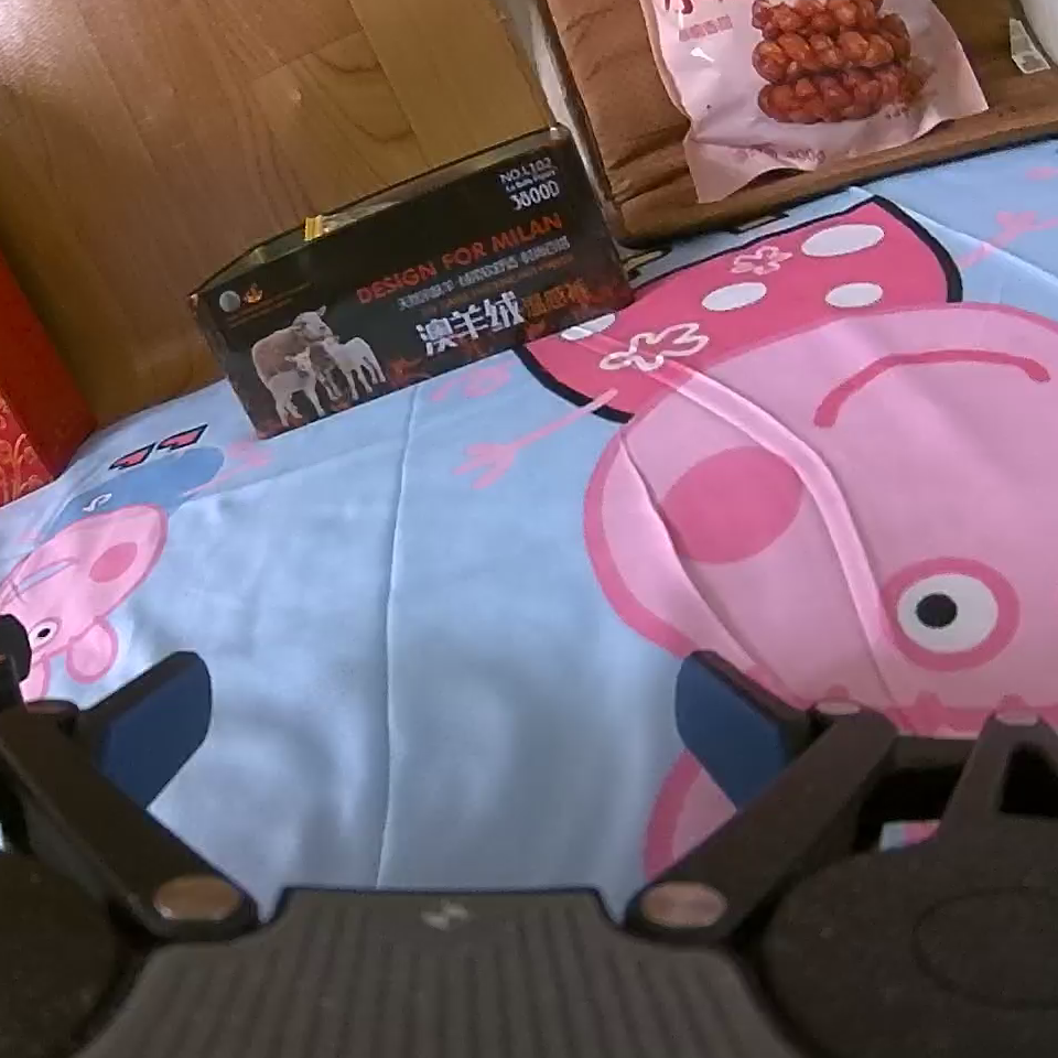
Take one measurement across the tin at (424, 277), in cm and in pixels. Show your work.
Physical span ≈ 19.7 cm
Edge pixels: (216, 357), (601, 210)
Span in the image = √((601 − 216)² + (357 − 210)²) = 412 px
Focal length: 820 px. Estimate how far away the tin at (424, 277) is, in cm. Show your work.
Distance = focal length × physical span / span in the image = 820 × 19.7 / 412 = 39.2 cm
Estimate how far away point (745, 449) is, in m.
0.23
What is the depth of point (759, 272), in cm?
33.7
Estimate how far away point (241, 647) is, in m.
0.26
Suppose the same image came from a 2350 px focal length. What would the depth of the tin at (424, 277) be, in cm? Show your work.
Distance = focal length × physical span / span in the image = 2350 × 19.7 / 412 = 112.4 cm
